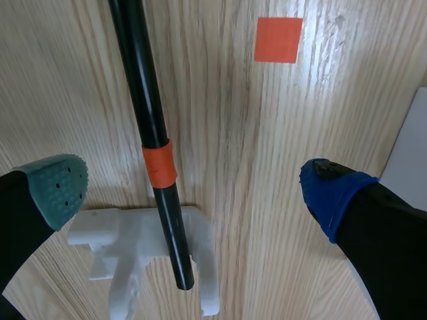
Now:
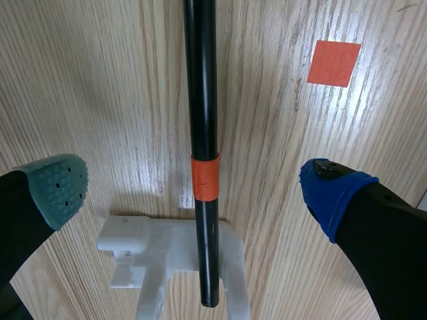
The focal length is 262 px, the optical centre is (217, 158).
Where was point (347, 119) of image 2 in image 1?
[301, 94]
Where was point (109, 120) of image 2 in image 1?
[62, 116]
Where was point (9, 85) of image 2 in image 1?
out of view
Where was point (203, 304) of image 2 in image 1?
[178, 287]
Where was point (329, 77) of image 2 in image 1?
[275, 54]
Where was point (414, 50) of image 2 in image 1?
[357, 20]
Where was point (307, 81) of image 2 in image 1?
[255, 59]
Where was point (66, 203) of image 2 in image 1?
on the gripper
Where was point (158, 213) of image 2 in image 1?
[128, 203]
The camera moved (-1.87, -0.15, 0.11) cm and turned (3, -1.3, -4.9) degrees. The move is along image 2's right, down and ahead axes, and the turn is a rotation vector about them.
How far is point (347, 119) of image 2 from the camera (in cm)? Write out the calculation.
Same point in image 1: (301, 94)
Lens distortion: small
Corrected for the turn = (301, 94) rotated by (-3, 1.3, 4.9) degrees = (311, 116)
Parallax in x = 311 - 347 = -36 px
Pixels from centre = 311 - 217 = 94 px
Depth = (focal length * move right - pixels from centre * move ahead) / parallax = (262 * (-1.87) - 94 * 0.11) / (-36) = (-489.94 - 10.34) / (-36) = -500.28 / (-36) = 13.9 cm
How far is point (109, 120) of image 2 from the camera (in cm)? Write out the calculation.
Same point in image 1: (62, 116)
Lens distortion: small
Corrected for the turn = (62, 116) rotated by (-3, 1.3, 4.9) degrees = (75, 118)
Parallax in x = 75 - 109 = -34 px
Pixels from centre = 75 - 217 = -142 px
Depth = (focal length * move right - pixels from centre * move ahead) / parallax = (262 * (-1.87) - (-142) * 0.11) / (-34) = (-489.94 - (-15.62)) / (-34) = -474.32 / (-34) = 14.0 cm
